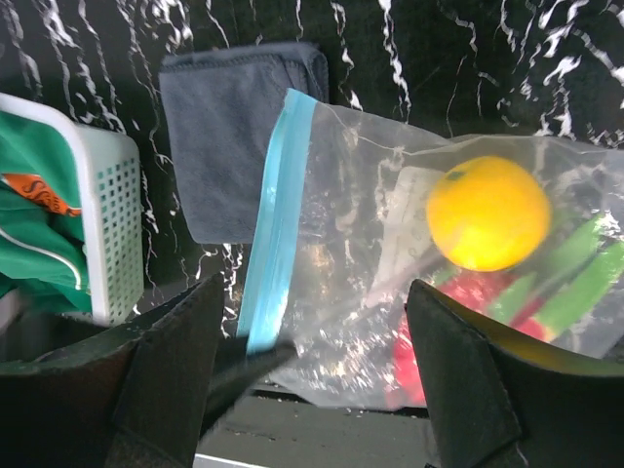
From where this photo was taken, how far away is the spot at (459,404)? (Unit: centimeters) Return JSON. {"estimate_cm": 9.4}
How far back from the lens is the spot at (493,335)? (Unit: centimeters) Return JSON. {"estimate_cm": 8.9}
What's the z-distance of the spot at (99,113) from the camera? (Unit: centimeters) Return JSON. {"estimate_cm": 39.3}
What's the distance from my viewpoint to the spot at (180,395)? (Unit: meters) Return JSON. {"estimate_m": 0.104}
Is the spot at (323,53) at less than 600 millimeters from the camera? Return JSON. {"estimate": true}
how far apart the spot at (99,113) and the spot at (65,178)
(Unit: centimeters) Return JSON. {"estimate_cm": 9.6}
